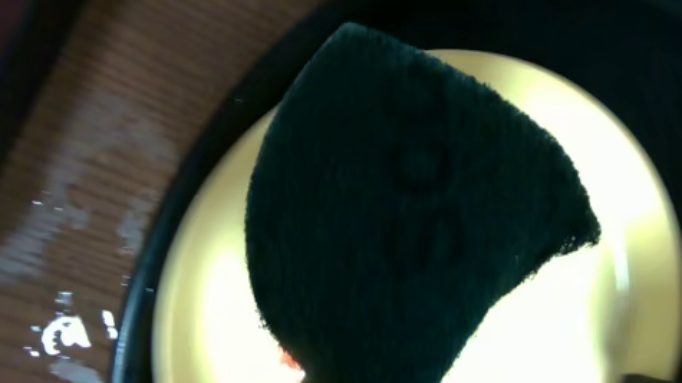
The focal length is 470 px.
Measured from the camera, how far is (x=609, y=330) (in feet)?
0.614

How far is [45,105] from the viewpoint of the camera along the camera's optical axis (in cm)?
14.7

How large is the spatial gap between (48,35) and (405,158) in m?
0.126

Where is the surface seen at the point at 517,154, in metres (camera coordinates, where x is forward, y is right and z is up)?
(0.074, 0.029, 0.006)

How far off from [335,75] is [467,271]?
3.8cm

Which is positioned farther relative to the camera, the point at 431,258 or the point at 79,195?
the point at 79,195

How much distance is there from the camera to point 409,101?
7.4 centimetres

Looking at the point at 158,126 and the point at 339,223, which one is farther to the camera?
the point at 158,126

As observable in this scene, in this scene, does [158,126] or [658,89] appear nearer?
[158,126]

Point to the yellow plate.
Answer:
(636, 284)

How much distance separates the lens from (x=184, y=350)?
0.521ft

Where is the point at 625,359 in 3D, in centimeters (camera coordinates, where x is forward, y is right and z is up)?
(18.6, 12.0, -7.1)

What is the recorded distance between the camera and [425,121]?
2.91 inches

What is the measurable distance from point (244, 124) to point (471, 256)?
0.093 m

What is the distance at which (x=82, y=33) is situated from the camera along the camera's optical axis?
0.149 meters

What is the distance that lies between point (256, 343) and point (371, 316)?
10.3 centimetres

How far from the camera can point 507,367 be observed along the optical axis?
0.187 m

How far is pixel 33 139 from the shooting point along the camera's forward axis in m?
0.147
